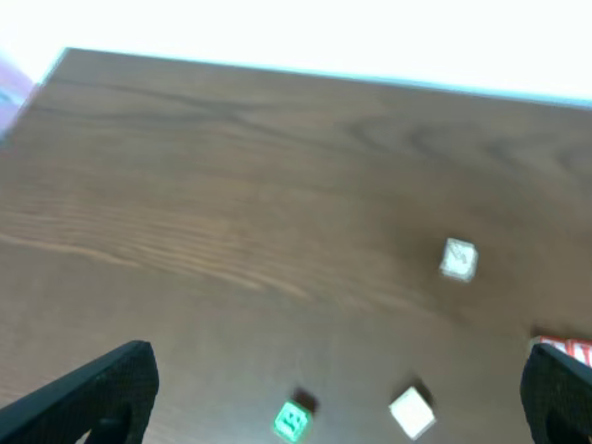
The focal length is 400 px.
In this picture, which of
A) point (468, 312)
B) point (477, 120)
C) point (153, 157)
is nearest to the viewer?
point (468, 312)

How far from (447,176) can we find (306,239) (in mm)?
206

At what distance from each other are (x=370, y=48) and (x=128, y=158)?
38.5 centimetres

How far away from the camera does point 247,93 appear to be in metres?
0.626

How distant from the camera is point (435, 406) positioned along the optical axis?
40.5 cm

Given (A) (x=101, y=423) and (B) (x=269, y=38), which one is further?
(B) (x=269, y=38)

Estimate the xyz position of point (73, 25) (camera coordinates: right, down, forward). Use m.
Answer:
(-0.359, -0.320, 0.685)

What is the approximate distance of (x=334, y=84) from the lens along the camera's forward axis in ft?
2.013

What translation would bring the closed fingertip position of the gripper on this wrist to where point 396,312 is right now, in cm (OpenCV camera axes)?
(10.8, 7.1, 35.7)

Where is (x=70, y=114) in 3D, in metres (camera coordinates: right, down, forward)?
(-0.344, -0.166, 0.650)

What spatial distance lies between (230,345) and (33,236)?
31.1 cm

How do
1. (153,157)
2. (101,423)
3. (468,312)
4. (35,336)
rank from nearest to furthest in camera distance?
(101,423) < (468,312) < (35,336) < (153,157)

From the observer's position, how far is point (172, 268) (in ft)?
1.683

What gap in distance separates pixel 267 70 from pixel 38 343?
481 millimetres

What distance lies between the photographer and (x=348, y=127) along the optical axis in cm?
57.5

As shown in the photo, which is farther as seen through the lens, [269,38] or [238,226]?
[269,38]

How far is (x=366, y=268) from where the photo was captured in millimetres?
480

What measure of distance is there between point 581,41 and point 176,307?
2.022 ft

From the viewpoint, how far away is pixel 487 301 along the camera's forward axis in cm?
44.3

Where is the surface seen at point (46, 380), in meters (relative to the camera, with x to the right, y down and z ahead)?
(-0.277, 0.177, 0.473)

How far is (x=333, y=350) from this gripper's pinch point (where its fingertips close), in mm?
368

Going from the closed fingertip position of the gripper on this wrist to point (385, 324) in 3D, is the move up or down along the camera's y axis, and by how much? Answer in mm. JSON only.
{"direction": "down", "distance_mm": 83}

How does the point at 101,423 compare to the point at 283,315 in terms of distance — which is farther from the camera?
the point at 283,315

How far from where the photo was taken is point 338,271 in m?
0.483

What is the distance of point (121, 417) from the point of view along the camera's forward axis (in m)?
0.086

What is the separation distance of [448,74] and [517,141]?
5.74 inches

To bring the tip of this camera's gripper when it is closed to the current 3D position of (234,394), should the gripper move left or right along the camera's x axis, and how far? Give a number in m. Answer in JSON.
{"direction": "left", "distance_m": 0.073}
